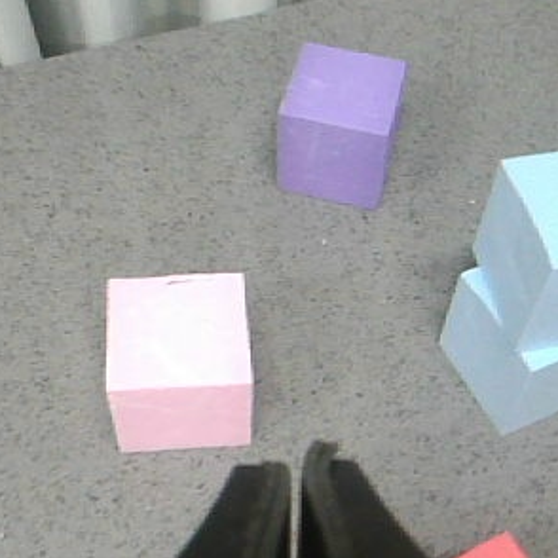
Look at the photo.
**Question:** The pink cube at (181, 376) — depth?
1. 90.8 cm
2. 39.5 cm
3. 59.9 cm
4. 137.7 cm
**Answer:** 2

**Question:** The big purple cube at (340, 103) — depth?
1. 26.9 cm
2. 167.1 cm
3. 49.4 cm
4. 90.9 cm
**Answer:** 3

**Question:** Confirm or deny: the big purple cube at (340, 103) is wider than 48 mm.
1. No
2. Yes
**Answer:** 2

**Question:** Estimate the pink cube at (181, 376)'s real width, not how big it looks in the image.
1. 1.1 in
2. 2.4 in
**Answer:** 2

